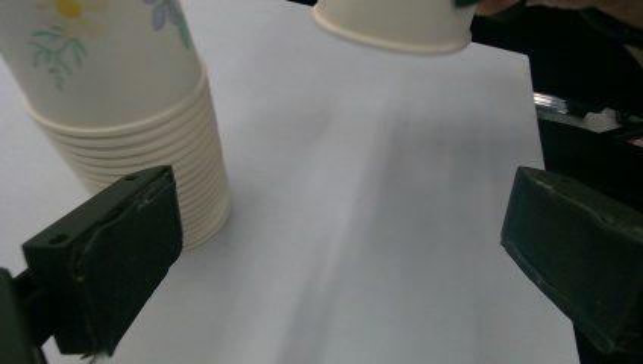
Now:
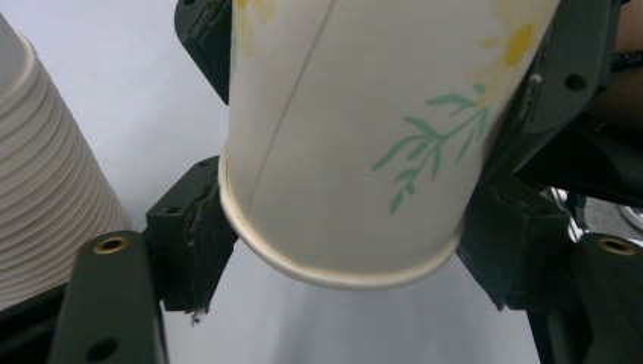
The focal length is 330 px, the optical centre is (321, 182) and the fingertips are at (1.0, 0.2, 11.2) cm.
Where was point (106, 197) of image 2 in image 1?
[215, 187]
